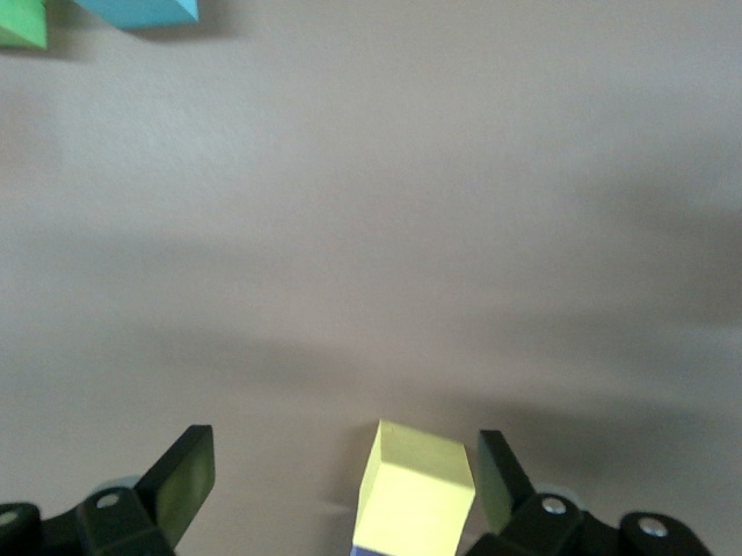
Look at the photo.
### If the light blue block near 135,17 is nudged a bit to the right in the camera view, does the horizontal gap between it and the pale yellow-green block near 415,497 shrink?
yes

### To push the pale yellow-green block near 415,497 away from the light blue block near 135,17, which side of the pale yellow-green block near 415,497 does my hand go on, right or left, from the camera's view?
left

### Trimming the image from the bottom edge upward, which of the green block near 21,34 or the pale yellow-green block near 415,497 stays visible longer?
the green block

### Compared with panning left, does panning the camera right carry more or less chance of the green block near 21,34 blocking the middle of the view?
less

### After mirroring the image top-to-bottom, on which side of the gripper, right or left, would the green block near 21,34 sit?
left

